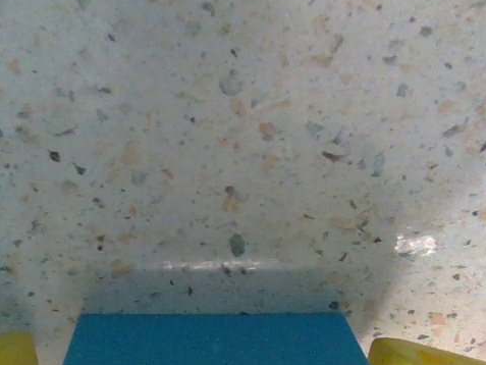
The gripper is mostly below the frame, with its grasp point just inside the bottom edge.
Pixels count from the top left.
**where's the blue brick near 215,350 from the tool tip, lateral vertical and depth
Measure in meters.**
right by 0.003m, then up by 0.008m, then back by 0.005m

